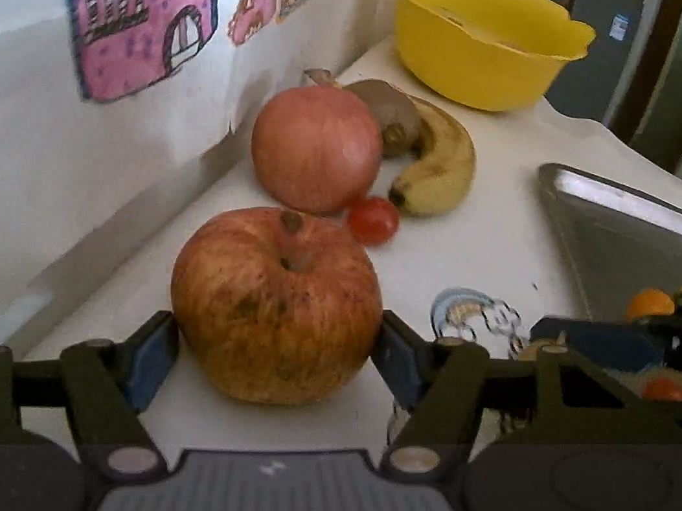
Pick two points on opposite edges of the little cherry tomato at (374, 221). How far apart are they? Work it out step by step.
Real size ≈ 2.4 cm
Edge pixels: (364, 198), (383, 243)
Size in the image = √((383 - 364)² + (243 - 198)²) = 49 px
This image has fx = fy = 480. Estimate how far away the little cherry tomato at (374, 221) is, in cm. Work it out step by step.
Depth = focal length · real size / size in the image = 480 · 2.4 / 49 = 23.5 cm
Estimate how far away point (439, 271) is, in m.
0.228
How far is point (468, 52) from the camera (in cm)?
36.2
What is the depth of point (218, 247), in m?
0.129
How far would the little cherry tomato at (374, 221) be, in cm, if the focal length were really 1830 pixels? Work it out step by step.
Depth = focal length · real size / size in the image = 1830 · 2.4 / 49 = 89.6 cm
